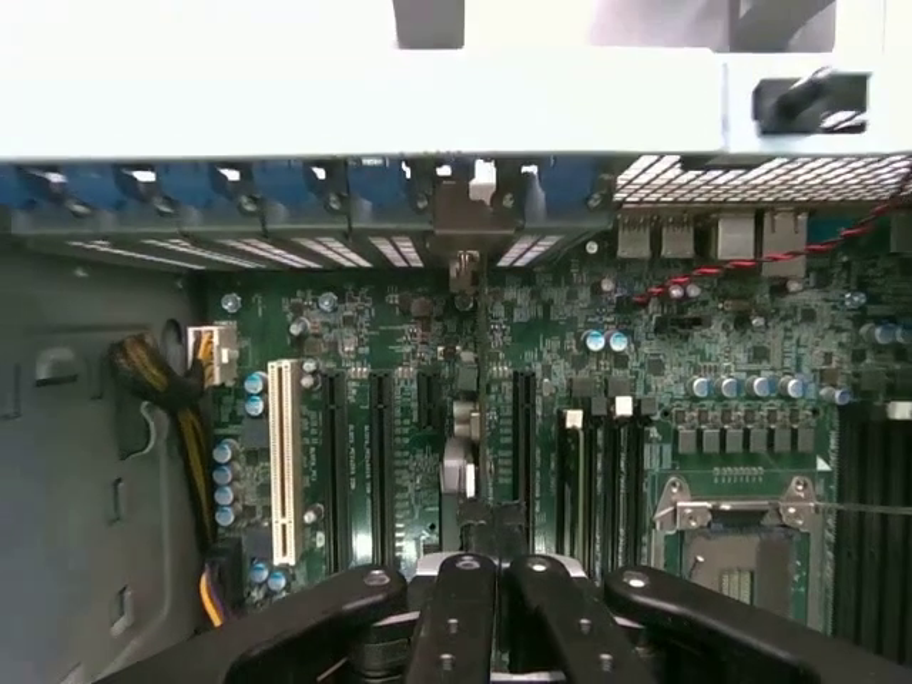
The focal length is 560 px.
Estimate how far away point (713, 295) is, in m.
0.241
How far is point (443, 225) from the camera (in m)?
0.136
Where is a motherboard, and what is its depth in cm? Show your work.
Position in the image: (657, 428)
Edge pixels: (212, 400), (838, 425)
Apparent size = √((838 − 212)² + (425 − 400)²) = 626 px
Actual size ≈ 27.5 cm
Depth = focal length × actual size / apparent size = 560 × 27.5 / 626 = 24.6 cm
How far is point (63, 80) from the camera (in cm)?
8.9
